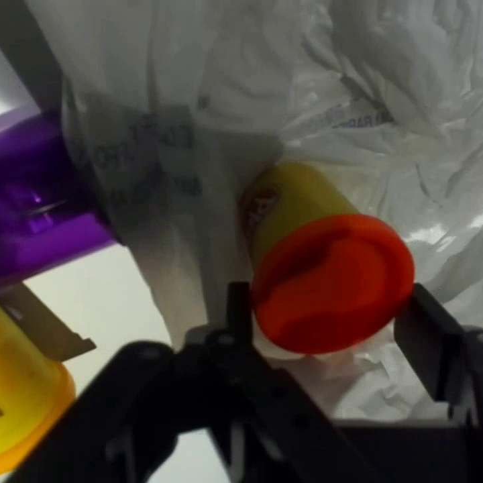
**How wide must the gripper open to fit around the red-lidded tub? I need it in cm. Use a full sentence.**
The span of the red-lidded tub from edge to edge is 5.9 centimeters.

